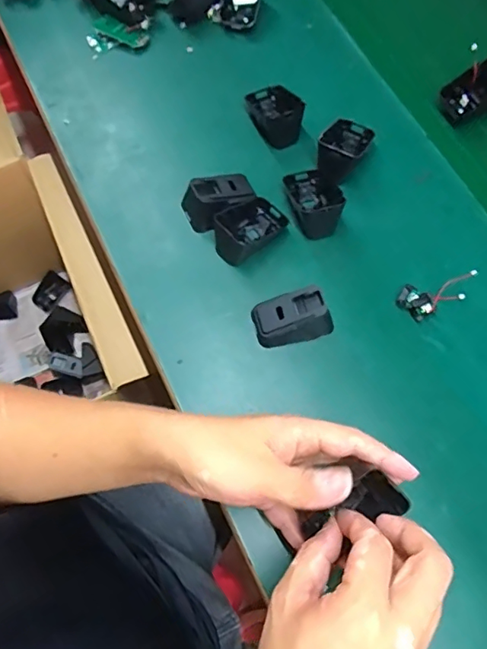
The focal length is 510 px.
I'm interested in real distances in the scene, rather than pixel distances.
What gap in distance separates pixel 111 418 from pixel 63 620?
0.420 ft

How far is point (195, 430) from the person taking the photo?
0.348m

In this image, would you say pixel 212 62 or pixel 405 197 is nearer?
pixel 405 197

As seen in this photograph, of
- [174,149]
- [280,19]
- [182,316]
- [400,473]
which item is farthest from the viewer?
[280,19]

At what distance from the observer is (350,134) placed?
0.515m

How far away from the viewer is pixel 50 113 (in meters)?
0.552

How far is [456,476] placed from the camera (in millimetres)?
417

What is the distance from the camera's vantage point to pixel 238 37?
0.578 metres

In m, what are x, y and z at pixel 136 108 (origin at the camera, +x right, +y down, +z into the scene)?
(-0.115, -0.234, 0.552)

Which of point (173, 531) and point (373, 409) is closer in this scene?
point (373, 409)

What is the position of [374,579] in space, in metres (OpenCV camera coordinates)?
(0.073, 0.142, 0.285)

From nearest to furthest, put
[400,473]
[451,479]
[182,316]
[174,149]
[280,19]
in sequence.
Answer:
[400,473] → [451,479] → [182,316] → [174,149] → [280,19]

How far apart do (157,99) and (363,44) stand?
1.441 feet

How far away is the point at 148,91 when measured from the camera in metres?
0.557

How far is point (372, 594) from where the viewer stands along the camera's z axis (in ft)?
0.907

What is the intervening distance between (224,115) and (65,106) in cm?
17.5

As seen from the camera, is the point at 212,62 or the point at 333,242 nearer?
the point at 333,242

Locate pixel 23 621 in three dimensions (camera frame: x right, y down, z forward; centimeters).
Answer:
(-12.5, 16.9, 29.0)

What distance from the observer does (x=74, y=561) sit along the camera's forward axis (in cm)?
38.3

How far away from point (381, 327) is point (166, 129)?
0.302 m

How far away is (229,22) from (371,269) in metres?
0.334

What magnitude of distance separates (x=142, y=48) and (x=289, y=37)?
0.167 metres

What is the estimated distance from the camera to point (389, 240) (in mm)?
491
